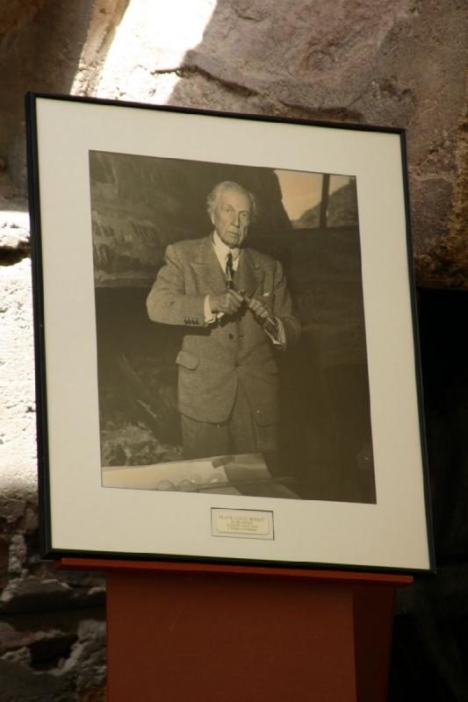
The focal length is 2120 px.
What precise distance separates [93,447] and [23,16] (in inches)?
73.7

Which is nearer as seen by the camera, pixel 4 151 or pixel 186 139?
pixel 186 139

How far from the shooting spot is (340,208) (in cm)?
443

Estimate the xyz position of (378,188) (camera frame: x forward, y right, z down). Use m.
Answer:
(4.48, 0.31, -0.34)

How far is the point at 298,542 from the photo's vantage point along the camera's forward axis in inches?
154

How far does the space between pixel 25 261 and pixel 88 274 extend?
110 cm

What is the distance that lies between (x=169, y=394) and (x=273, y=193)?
58 cm

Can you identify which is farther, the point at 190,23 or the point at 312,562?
the point at 190,23

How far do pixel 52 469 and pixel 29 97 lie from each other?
0.79 m

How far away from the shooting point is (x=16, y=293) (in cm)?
500

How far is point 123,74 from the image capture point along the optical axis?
215 inches

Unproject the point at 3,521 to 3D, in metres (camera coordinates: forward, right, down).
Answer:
(4.79, -0.52, 0.39)

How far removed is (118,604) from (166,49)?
6.75 ft

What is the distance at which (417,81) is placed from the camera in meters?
5.11

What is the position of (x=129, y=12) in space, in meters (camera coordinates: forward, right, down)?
(5.57, -0.27, -0.89)

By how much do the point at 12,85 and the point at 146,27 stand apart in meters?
0.40

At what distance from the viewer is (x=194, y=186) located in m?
4.30

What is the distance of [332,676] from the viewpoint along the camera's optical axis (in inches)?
155

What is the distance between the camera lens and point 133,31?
18.2 feet

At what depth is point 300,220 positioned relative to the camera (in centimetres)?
444

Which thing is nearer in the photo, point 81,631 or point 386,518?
point 386,518
